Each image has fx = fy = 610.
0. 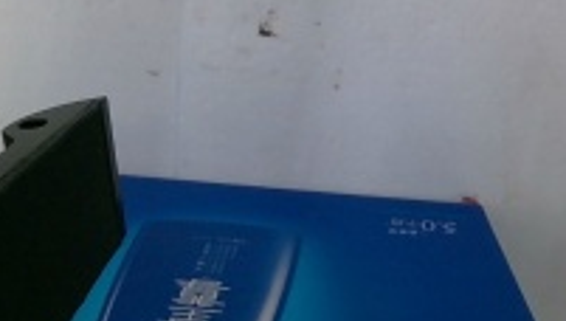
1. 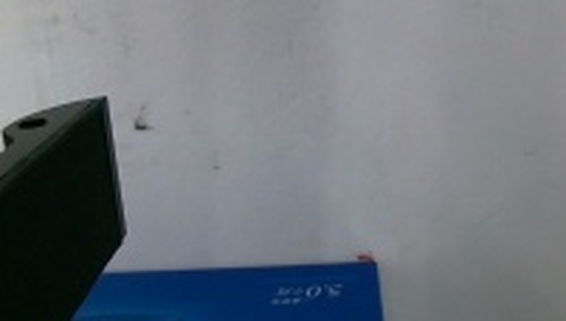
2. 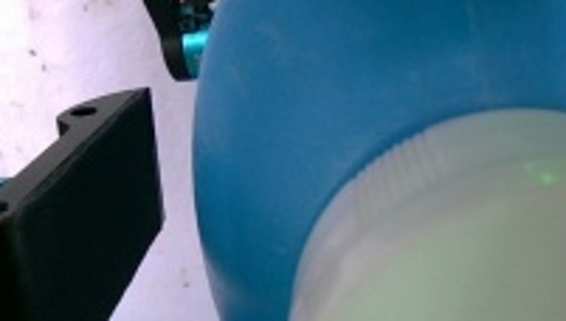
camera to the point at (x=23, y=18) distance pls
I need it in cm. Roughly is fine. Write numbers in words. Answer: Twenty-seven centimetres.
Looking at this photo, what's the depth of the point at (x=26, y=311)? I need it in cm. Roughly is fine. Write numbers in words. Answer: Eight centimetres.
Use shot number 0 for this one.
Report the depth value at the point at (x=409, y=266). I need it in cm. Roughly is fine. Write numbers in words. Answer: Twenty-five centimetres.
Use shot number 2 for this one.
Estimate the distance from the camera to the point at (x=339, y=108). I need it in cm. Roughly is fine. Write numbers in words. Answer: Six centimetres.
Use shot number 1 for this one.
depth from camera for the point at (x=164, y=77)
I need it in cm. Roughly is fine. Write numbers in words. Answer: Thirty-one centimetres.
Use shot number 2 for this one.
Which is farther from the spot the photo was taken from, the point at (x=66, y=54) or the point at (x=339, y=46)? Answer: The point at (x=66, y=54).
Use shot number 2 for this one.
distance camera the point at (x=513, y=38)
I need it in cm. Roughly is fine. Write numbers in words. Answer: Six centimetres.
